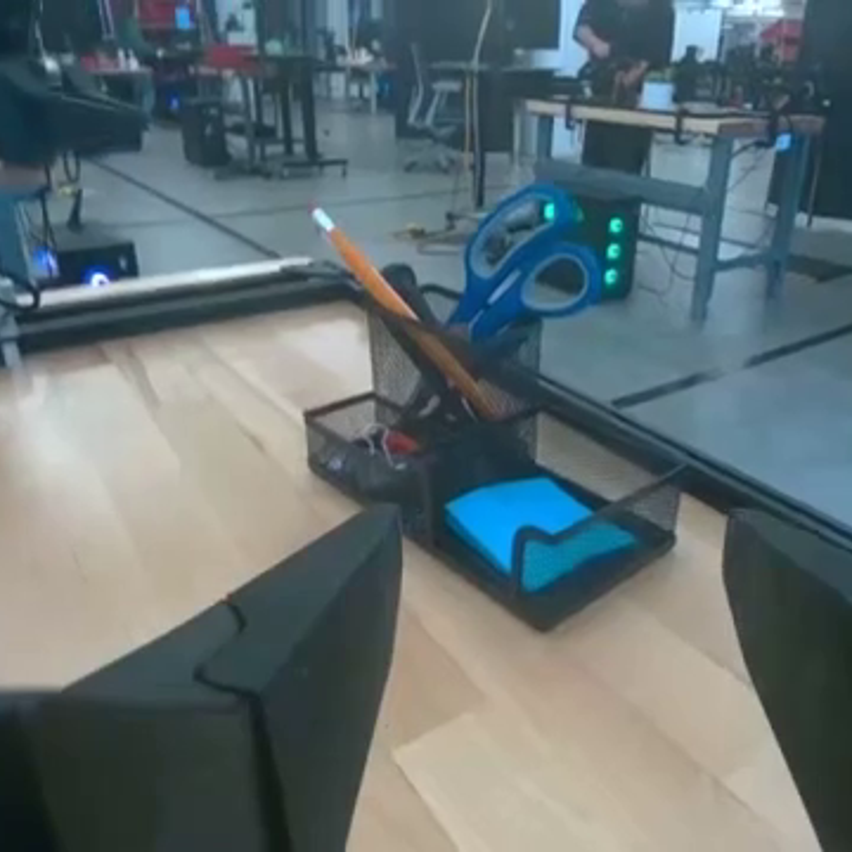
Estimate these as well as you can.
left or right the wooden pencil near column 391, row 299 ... Left.
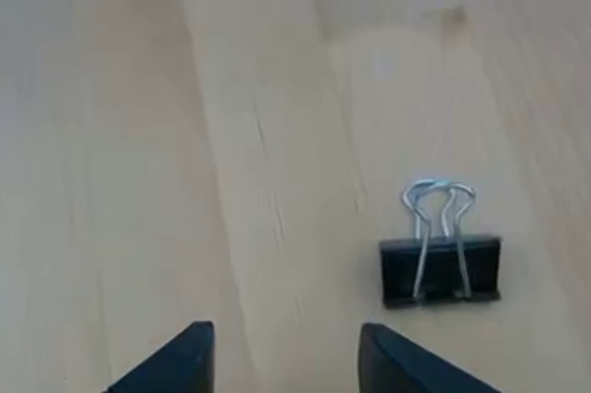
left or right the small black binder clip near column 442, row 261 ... Right.
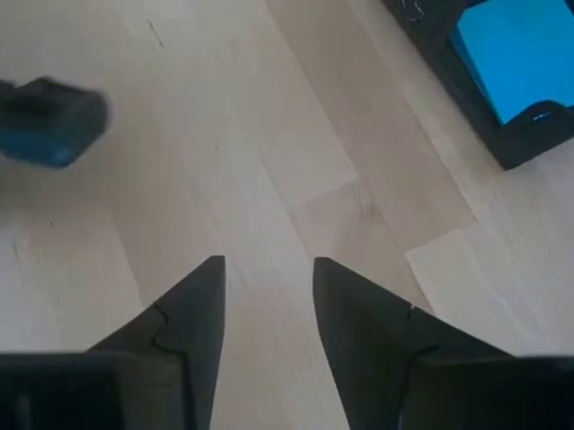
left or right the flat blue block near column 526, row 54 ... Right.
